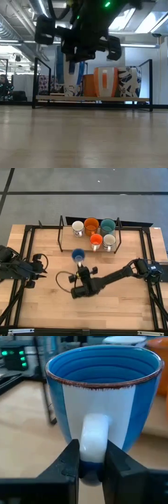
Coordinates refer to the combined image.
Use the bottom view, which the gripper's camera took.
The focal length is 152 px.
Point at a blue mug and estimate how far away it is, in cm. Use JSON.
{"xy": [102, 397], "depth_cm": 9.3}
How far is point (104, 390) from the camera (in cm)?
9.0
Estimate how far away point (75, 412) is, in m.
0.106
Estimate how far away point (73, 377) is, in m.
0.156
